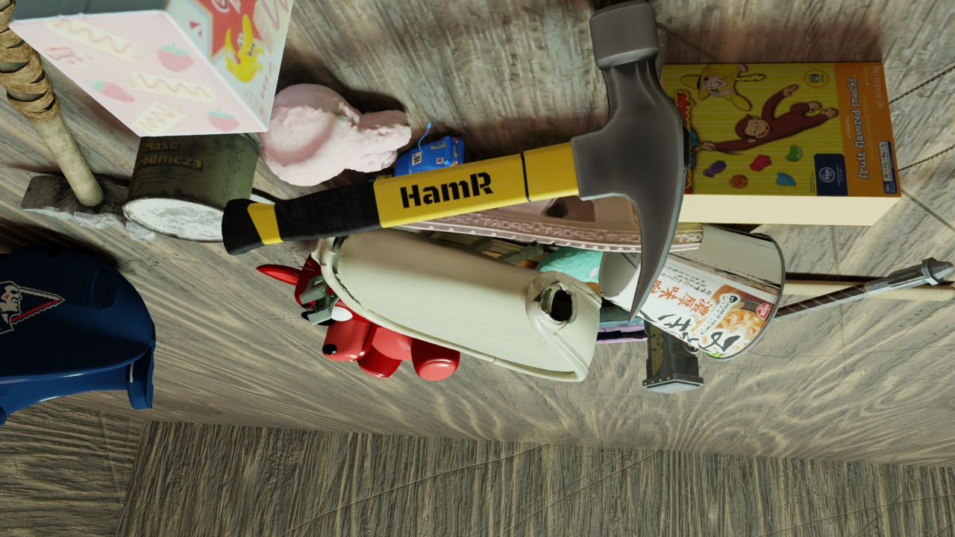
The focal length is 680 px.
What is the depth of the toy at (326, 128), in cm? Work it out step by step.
Opposite edges: (260, 135), (411, 134)
Real size across the line of sight ~ 10.9 cm
Size in pixels = sqrt((411 - 260)**2 + (135 - 134)**2) = 151 px
Depth = focal length * real size / size in pixels = 680 * 10.9 / 151 = 49.1 cm
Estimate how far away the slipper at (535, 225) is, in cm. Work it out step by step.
Opposite edges: (404, 226), (701, 226)
Real size across the line of sight ~ 23.1 cm
Size in pixels = 701 - 404 = 297 px
Depth = focal length * real size / size in pixels = 680 * 23.1 / 297 = 52.9 cm
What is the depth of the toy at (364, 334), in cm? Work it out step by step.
Opposite edges: (260, 265), (438, 380)
Real size across the line of sight ~ 22.8 cm
Size in pixels = sqrt((438 - 260)**2 + (380 - 265)**2) = 212 px
Depth = focal length * real size / size in pixels = 680 * 22.8 / 212 = 73.1 cm
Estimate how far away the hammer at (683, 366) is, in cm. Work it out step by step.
Opposite edges: (647, 347), (945, 278)
Real size across the line of sight ~ 28.7 cm
Size in pixels = sqrt((945 - 647)**2 + (347 - 278)**2) = 306 px
Depth = focal length * real size / size in pixels = 680 * 28.7 / 306 = 63.8 cm
